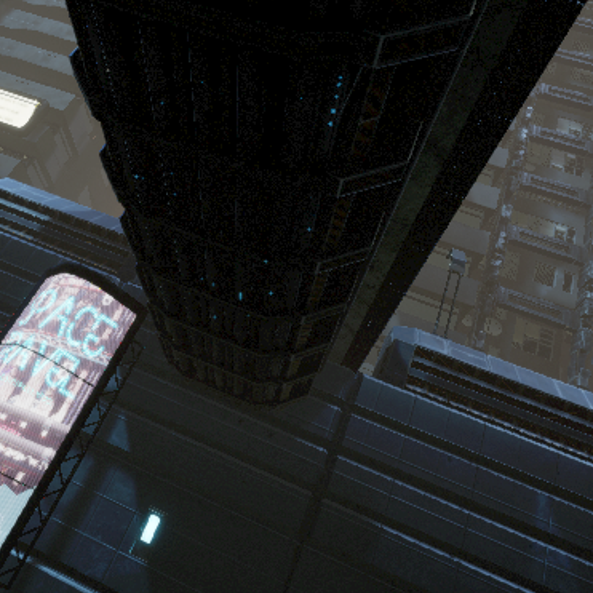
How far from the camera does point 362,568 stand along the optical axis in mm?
10021

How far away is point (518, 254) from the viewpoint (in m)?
29.9

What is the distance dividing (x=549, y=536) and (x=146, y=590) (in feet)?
25.5

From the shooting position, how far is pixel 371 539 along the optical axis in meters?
10.1

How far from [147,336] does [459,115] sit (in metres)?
8.24

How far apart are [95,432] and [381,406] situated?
6088 mm

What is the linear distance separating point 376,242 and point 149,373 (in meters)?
6.61

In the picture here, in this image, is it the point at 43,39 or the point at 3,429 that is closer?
the point at 3,429

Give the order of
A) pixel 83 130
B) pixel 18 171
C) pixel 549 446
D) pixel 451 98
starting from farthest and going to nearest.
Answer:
1. pixel 83 130
2. pixel 18 171
3. pixel 549 446
4. pixel 451 98

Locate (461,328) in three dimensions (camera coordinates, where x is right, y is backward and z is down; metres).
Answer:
(8.14, -27.10, 1.59)

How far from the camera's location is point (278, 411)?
36.1ft

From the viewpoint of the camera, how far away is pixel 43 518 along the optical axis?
962cm

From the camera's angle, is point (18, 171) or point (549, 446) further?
point (18, 171)

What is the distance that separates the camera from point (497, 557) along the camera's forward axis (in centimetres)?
1025

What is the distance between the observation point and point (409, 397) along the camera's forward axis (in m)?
11.6

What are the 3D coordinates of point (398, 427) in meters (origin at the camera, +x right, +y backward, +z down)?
(2.11, -11.30, 2.79)

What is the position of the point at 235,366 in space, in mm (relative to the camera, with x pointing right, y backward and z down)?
(-1109, -8974, 1235)

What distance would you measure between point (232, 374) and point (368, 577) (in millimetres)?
4686

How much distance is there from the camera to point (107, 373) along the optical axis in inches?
414

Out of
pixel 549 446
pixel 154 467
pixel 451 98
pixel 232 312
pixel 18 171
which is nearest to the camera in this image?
pixel 451 98

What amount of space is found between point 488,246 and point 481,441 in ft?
61.6

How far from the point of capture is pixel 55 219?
13265mm

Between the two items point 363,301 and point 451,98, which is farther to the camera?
point 363,301
